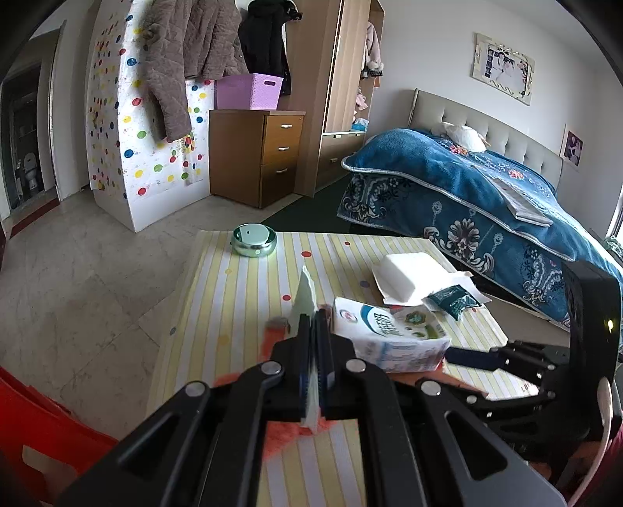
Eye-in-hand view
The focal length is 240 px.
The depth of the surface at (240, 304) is 26 centimetres.
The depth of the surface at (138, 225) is 106 centimetres.
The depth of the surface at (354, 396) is 7 centimetres.
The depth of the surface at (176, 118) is 84 centimetres.
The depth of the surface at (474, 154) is 151 centimetres.
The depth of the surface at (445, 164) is 45 centimetres.
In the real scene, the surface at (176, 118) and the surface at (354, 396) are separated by 123 centimetres, point to point.
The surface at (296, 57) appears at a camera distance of 111 centimetres.
